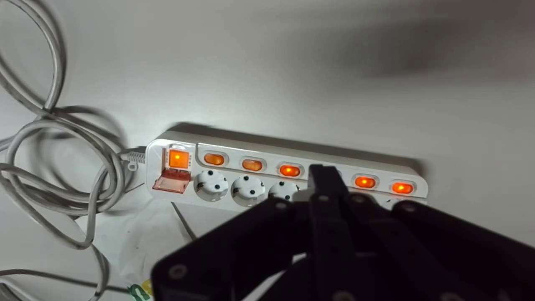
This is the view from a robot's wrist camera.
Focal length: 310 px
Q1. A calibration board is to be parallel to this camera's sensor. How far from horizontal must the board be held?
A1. Roughly 18 deg.

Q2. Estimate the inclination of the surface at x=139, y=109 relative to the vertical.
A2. Roughly 90 deg.

